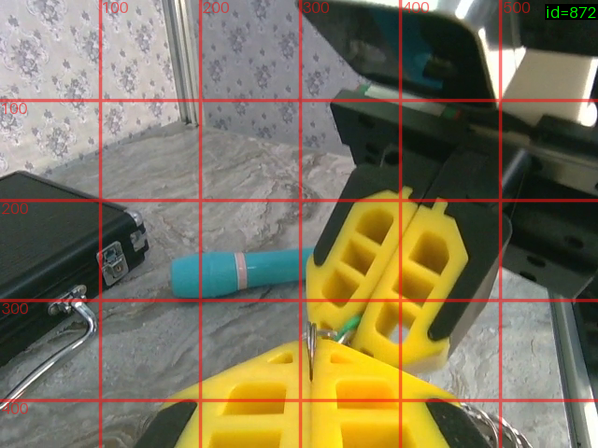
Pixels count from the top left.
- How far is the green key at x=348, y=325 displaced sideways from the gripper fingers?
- 0.5 in to the right
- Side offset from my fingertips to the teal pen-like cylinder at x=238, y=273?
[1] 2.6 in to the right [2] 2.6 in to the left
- [2]
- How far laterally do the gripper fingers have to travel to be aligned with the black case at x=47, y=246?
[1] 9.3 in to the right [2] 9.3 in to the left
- [2]
